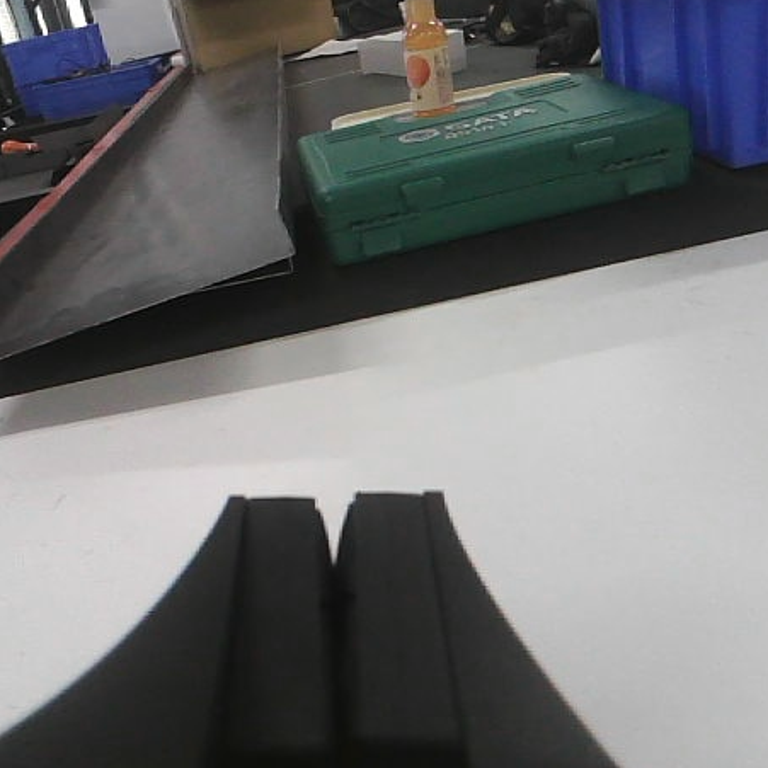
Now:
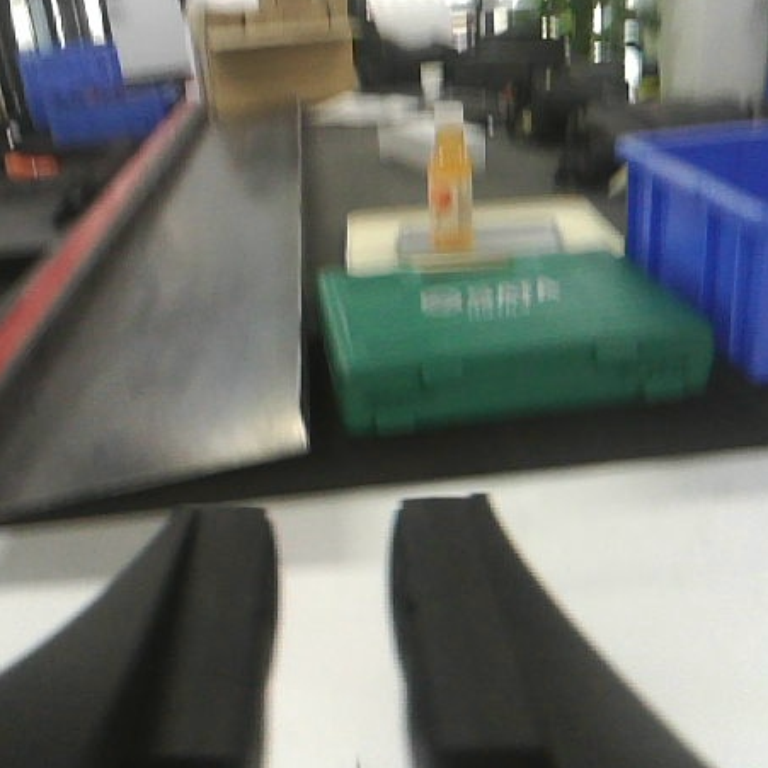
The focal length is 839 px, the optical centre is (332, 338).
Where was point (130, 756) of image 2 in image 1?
on the gripper
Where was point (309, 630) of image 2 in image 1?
[310, 416]
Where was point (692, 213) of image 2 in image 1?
[659, 18]
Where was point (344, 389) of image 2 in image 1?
[329, 218]
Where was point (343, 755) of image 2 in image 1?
[347, 495]
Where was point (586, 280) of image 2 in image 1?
[563, 96]
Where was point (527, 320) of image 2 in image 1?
[503, 131]
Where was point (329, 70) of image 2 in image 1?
[308, 12]
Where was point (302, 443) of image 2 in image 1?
[288, 249]
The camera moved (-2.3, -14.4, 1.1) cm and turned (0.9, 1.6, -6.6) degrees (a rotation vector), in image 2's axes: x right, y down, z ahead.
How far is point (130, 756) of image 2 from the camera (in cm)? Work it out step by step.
In image 1: it moves with the camera, so can't triangulate
Estimated depth ≈ 7.4 cm
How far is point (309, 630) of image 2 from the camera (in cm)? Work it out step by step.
In image 1: (310, 416)
Lens distortion: small
With the camera's turn undone = (310, 416) rotated by (-0.9, -1.6, 6.6) degrees = (277, 425)
Disparity in y = 425 - 630 = -205 px
Pixels from centre = 425 - 338 = 87 px
Depth = (focal length · move down - pixels from centre · move ahead) / disparity = (839 · (-14.4) - 87 · 1.1) / (-205) = (-12081.6 - 95.7) / (-205) = -12177.3 / (-205) = 59.4 cm
